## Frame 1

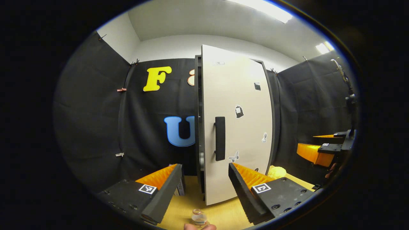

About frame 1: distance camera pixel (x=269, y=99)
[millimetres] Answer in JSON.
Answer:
{"estimate_mm": 409}
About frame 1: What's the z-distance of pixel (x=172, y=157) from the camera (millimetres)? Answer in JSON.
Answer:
{"estimate_mm": 826}
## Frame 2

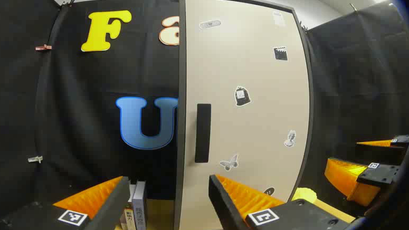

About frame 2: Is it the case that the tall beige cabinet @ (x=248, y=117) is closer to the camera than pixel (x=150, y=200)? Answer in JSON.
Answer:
{"estimate": true}
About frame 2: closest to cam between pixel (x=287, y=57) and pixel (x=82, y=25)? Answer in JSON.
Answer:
{"estimate": "pixel (x=287, y=57)"}
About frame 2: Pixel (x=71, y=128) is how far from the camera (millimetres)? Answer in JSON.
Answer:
{"estimate_mm": 680}
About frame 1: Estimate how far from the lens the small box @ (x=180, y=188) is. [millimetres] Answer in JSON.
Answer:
{"estimate_mm": 484}
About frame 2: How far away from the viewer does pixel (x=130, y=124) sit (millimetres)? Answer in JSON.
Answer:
{"estimate_mm": 766}
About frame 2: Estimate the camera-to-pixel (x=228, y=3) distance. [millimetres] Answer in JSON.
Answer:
{"estimate_mm": 380}
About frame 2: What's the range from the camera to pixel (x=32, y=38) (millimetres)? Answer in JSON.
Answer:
{"estimate_mm": 423}
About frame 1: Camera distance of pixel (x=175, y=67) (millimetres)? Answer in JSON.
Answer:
{"estimate_mm": 906}
